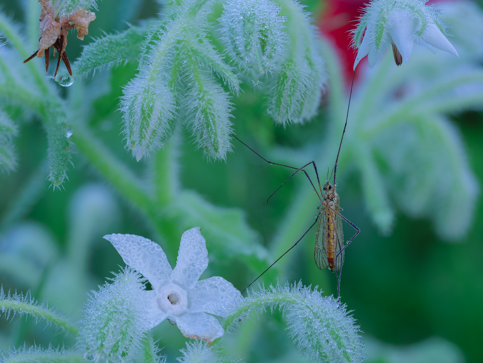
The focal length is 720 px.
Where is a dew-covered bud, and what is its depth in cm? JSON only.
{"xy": [147, 114], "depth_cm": 10.0}
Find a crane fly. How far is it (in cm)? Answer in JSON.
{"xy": [324, 216], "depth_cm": 14.2}
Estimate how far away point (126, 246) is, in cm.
10.2
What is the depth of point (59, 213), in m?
0.18
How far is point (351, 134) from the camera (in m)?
0.15
